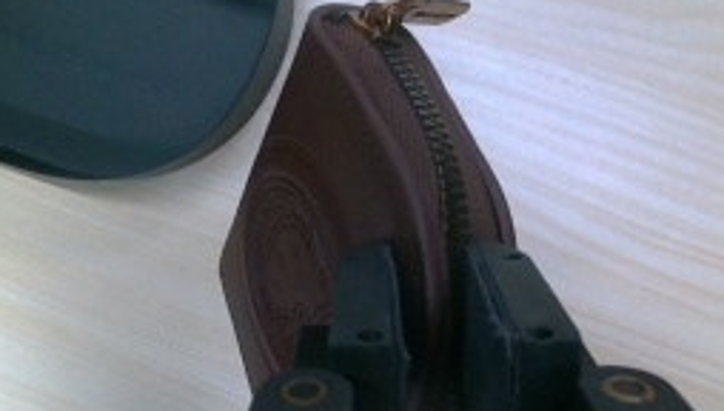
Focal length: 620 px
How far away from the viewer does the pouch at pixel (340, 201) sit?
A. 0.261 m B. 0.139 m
B
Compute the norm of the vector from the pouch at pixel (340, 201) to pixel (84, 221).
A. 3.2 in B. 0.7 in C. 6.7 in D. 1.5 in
C
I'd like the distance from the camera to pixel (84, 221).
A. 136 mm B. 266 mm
B
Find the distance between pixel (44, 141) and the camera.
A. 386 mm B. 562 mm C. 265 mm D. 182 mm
C
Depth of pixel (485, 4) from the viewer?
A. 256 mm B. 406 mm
A
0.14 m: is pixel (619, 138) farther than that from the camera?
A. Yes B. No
A
